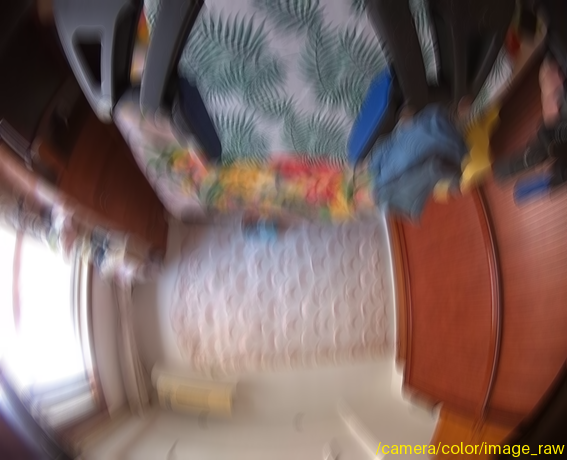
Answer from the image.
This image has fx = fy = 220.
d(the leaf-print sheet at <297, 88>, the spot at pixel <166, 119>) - 334 millimetres
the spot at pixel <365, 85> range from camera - 320 millimetres
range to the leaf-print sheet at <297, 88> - 339 millimetres
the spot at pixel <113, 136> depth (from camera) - 1047 millimetres
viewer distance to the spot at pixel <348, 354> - 1889 millimetres
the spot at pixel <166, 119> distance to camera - 73 millimetres
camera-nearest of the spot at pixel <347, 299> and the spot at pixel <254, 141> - the spot at pixel <254, 141>
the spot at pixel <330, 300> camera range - 2055 millimetres
